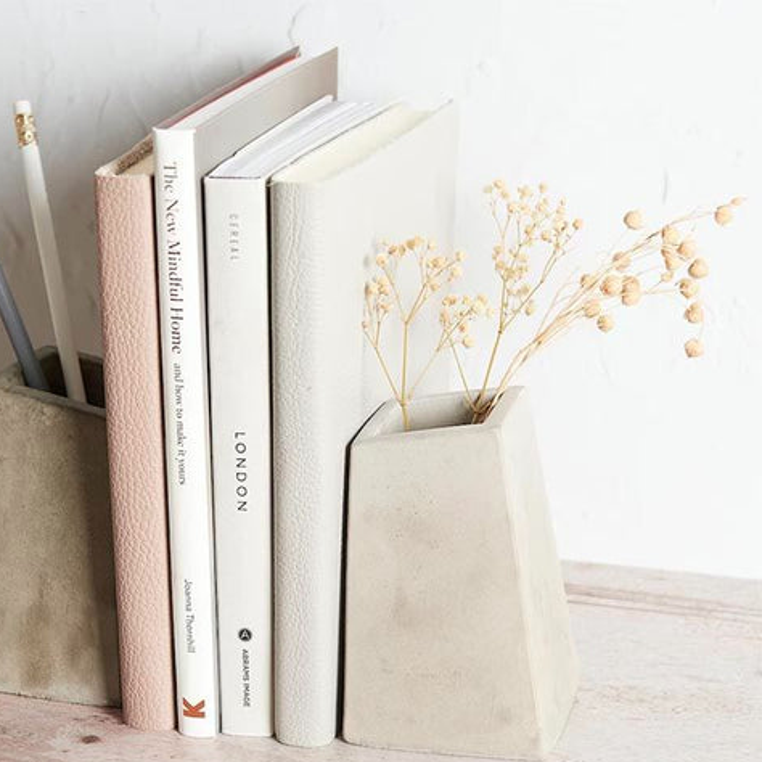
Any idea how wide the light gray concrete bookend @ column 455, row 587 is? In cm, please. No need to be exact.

8cm

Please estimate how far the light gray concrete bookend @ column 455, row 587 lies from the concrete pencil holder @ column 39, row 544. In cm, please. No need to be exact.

16cm

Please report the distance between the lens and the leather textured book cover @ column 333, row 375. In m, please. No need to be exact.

0.82m

